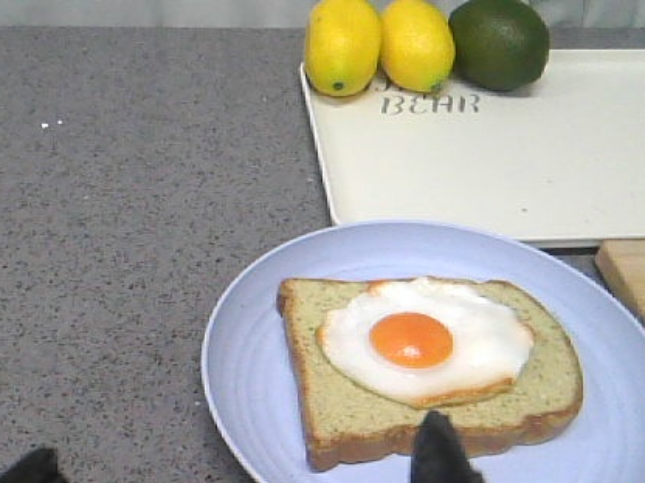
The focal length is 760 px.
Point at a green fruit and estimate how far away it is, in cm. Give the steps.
Pixel: (501, 37)
Edge pixels: (456, 45), (549, 45)
Apparent span = 549 − 456 = 93 px
Actual span ≈ 7.0 cm
Depth = focal length × actual span ÷ apparent span = 760 × 7.0 ÷ 93 = 57.2 cm
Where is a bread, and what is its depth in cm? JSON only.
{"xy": [351, 424], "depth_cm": 34.8}
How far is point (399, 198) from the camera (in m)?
0.52
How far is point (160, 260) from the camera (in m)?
0.47
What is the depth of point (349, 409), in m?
0.35
